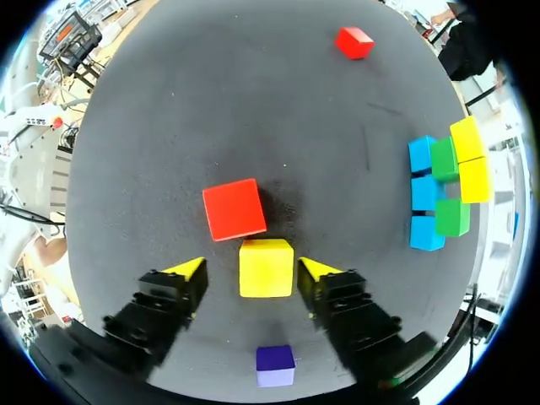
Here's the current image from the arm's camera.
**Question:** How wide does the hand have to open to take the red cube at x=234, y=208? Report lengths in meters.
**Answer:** 0.030 m

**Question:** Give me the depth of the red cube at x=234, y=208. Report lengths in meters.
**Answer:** 0.093 m

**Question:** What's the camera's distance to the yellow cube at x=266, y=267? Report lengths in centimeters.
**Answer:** 9.0 cm

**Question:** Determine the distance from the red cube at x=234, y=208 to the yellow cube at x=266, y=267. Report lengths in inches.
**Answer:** 1.4 in

